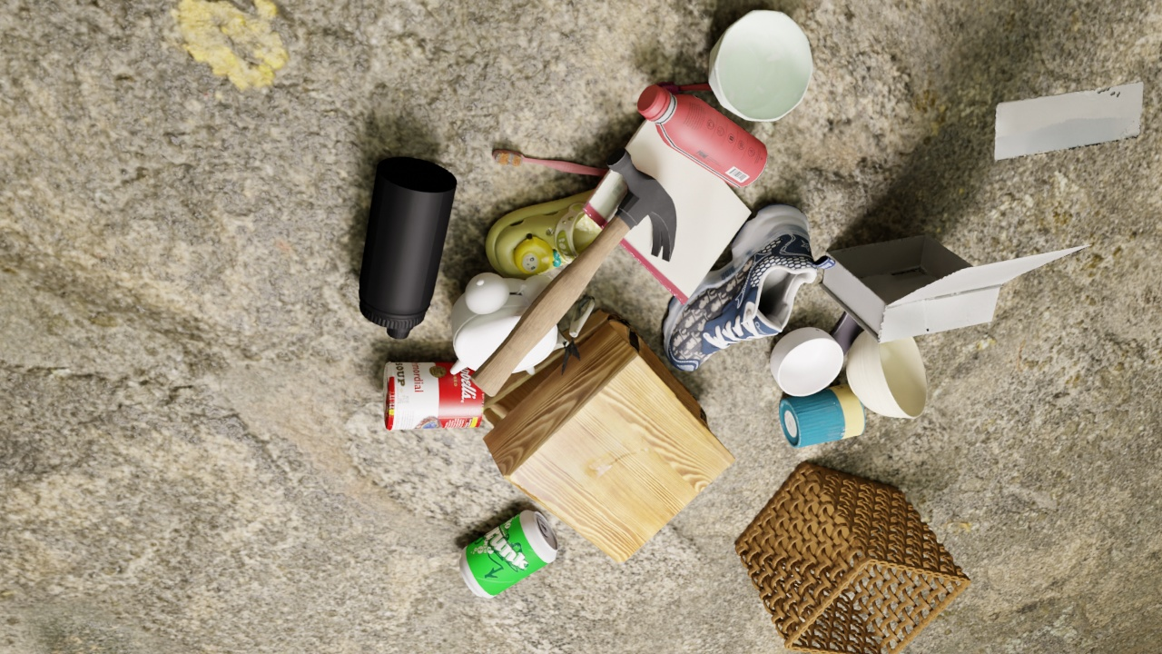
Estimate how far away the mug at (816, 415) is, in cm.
130.0
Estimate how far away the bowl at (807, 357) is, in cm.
122.3
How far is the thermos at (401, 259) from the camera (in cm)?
94.3
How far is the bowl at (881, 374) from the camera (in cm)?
123.7
